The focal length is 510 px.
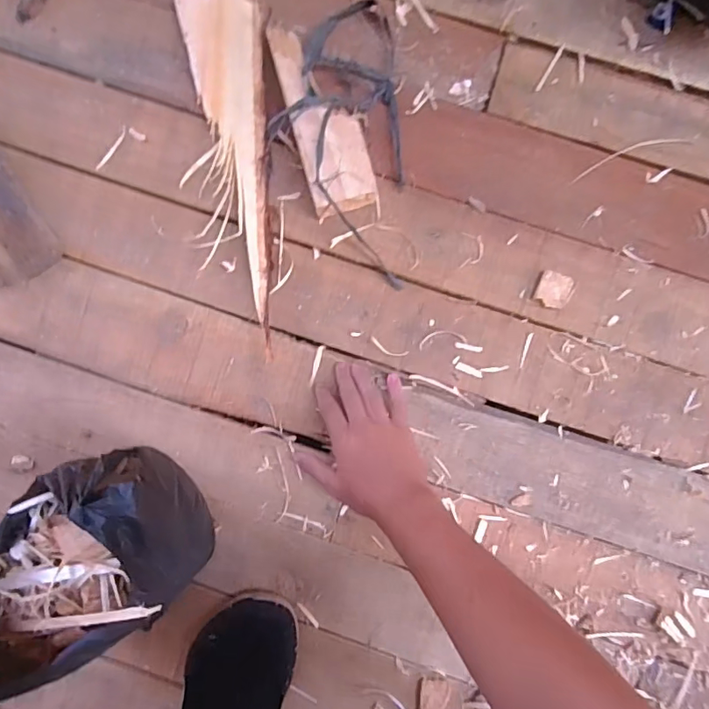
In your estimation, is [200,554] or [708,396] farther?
[708,396]

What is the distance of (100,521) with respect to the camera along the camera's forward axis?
0.950 feet

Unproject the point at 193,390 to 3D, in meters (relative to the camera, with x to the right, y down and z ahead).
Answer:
(-0.169, 0.039, 0.515)

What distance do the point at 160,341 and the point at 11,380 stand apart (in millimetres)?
163

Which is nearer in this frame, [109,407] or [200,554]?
[200,554]

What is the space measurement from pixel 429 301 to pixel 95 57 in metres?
0.426

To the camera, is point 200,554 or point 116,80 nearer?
point 200,554

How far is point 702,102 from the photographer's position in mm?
554

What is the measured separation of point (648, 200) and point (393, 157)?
0.249 metres

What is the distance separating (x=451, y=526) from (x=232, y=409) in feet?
0.807

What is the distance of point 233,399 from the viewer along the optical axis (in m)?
0.518

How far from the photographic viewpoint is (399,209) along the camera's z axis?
1.753ft

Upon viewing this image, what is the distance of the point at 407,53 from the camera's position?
0.551 m

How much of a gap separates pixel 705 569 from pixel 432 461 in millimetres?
281

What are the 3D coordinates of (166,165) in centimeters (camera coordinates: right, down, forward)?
(-19.3, -18.9, 52.3)

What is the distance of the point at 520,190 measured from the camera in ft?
1.773

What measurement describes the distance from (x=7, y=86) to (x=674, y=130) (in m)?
0.656

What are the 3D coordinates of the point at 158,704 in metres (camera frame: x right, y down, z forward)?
(-0.207, 0.369, 0.482)

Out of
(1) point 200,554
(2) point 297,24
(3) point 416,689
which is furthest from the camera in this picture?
(2) point 297,24

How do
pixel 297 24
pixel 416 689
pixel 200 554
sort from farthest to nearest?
1. pixel 297 24
2. pixel 416 689
3. pixel 200 554

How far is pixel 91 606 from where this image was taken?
332mm

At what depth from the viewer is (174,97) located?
535mm

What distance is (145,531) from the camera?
0.321 metres
